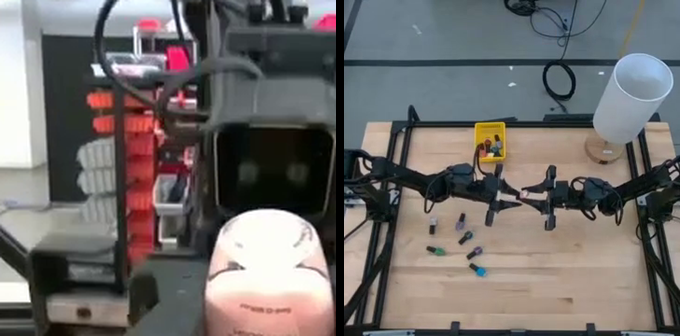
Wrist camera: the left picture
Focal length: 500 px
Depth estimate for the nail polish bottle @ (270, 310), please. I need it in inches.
3.4 inches
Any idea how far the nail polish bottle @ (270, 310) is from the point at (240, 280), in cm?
0.8 centimetres
